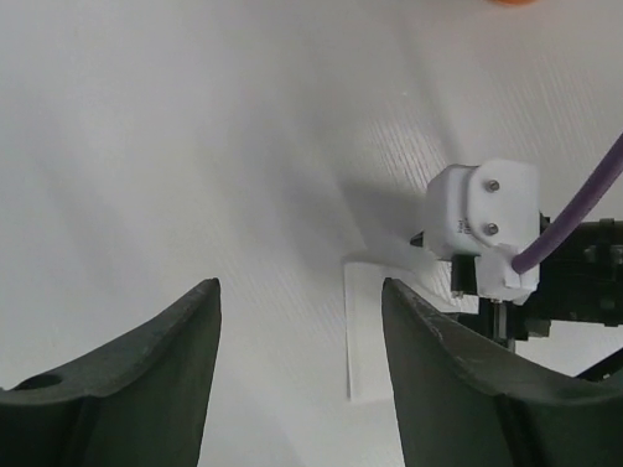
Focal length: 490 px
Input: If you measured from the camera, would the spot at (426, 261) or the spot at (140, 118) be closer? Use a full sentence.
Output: Comparing the spot at (426, 261) with the spot at (140, 118), the nearer to the camera is the spot at (140, 118).
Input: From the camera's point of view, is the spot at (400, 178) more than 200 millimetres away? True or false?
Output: true
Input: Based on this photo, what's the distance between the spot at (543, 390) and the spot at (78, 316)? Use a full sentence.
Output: As the crow flies, the spot at (543, 390) to the spot at (78, 316) is 343 millimetres.
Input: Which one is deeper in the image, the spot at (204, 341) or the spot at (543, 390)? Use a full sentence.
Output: In this photo, of the spot at (543, 390) and the spot at (204, 341), the more distant one is the spot at (204, 341).
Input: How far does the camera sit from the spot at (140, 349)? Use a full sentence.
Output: The camera sees the spot at (140, 349) at a depth of 91 millimetres.
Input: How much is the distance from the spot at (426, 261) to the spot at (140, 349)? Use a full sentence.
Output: Taking depth into account, the spot at (426, 261) and the spot at (140, 349) are 326 millimetres apart.
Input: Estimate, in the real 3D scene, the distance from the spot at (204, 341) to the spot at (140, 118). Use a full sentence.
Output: Measured point to point, the spot at (204, 341) and the spot at (140, 118) are 257 millimetres apart.
